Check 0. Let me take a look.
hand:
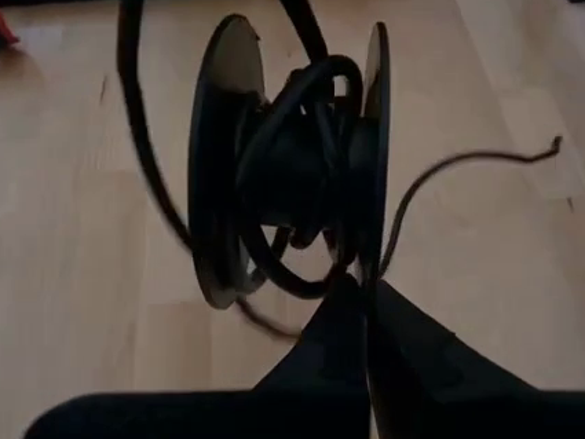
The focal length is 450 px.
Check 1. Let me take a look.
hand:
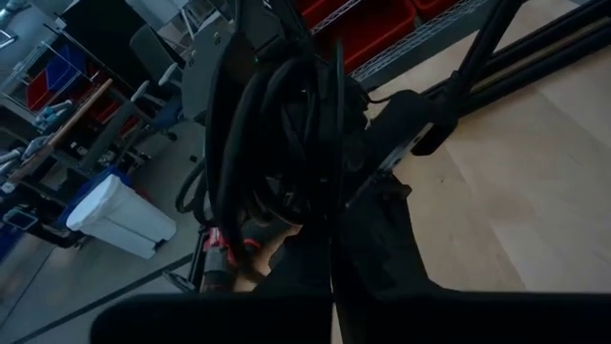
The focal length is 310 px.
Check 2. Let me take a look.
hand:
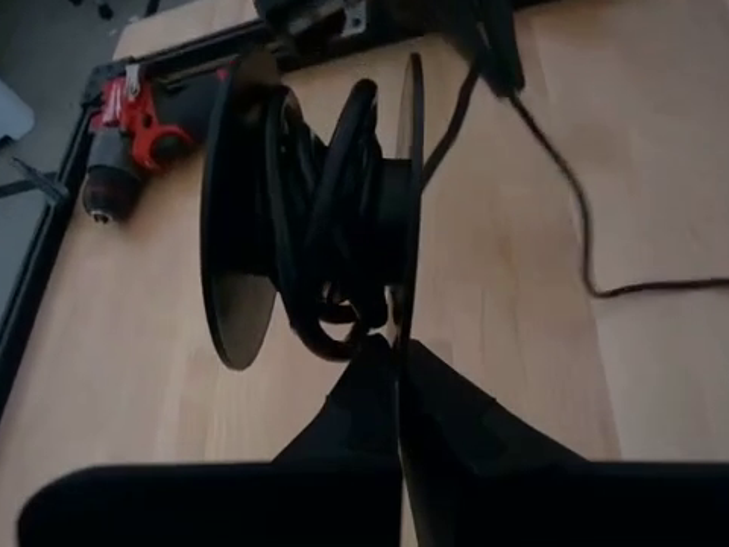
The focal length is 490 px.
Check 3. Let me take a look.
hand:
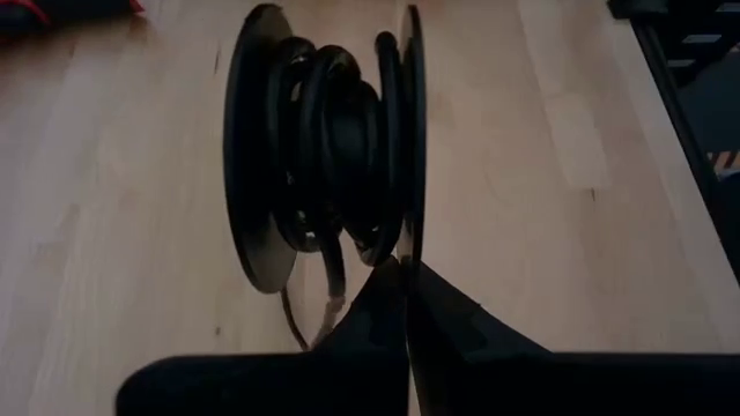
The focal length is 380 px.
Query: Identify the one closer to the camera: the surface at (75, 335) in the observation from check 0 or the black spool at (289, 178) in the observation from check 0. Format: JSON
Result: {"result": "black spool at (289, 178) in the observation from check 0"}
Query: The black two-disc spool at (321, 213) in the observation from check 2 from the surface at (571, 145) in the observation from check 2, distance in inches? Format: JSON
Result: {"result_in": 12.1}
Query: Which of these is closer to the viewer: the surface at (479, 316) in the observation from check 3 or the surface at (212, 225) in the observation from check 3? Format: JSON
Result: {"result": "surface at (479, 316) in the observation from check 3"}
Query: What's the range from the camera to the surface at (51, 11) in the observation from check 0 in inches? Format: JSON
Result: {"result_in": 16.3}
